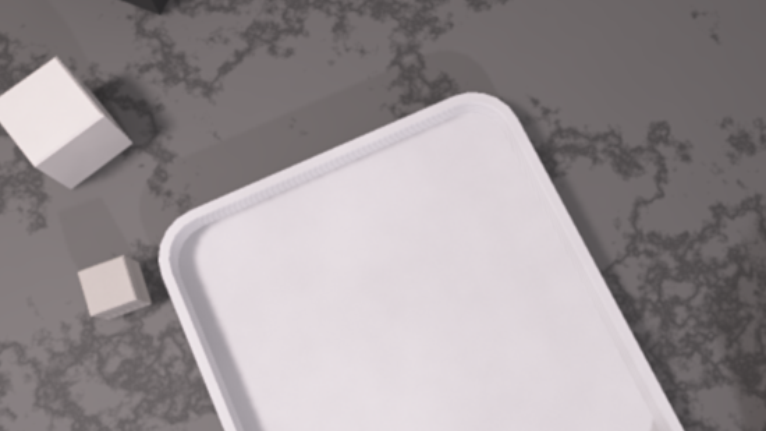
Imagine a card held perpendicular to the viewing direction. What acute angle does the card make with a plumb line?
76 deg
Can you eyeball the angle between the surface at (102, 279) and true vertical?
90 deg
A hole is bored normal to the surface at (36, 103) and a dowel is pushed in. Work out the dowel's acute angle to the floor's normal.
0 deg
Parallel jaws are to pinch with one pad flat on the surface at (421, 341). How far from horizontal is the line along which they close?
90 deg
